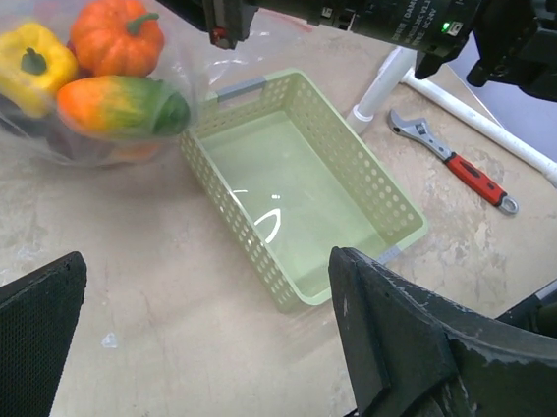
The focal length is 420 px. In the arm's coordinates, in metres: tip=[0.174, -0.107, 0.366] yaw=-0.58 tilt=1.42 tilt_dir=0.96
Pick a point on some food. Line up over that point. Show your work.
Food: pixel (118, 39)
Going straight down, the gripper lands at: (157, 387)
Error right in the picture ~ -0.070 m
Error up in the picture ~ 0.246 m
Picture right, in the arm's axes = (cos(yaw), sin(yaw)) = (cos(-0.58), sin(-0.58)) = (0.836, -0.548)
Picture up, in the arm's axes = (-sin(yaw), cos(yaw)) = (0.548, 0.836)
Move = error right * picture right + error up * picture up = -0.070 * (0.836, -0.548) + 0.246 * (0.548, 0.836) = (0.076, 0.244) m
New position = tip + move = (0.174, -0.107) + (0.076, 0.244) = (0.250, 0.137) m
Distance to move = sqrt(0.076**2 + 0.244**2) = 0.256 m
Lined up before the move (within 0.02 m)? 0.256 >= 0.02, so no
